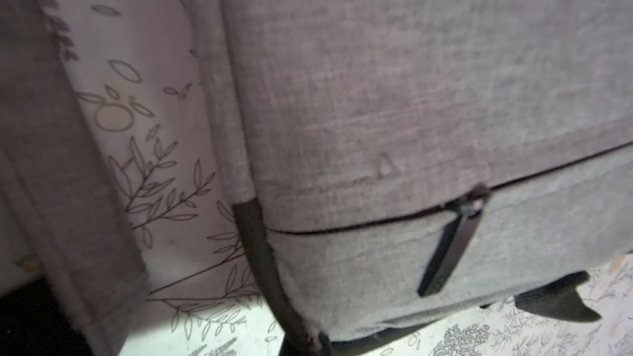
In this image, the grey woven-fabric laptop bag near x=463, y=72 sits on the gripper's right.
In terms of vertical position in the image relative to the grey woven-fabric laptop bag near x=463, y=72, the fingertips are further down.
